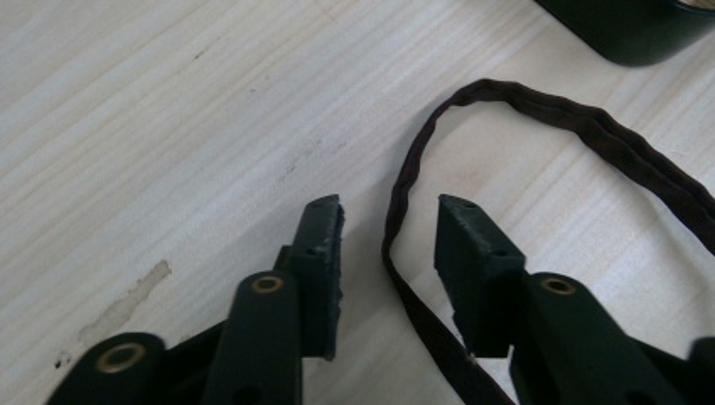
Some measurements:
Taking depth into account, what's the distance between the point at (248, 159) and the point at (680, 307)?
=> 15.2 cm
Can you tell if the point at (392, 306) is closer to the camera than the point at (589, 334)? Yes or no?
=> No
If you stretched a string from the point at (392, 306) straight to the point at (575, 154), how long would it be?
=> 8.2 cm
distance the point at (589, 334) and the point at (467, 63)
=> 10.6 cm
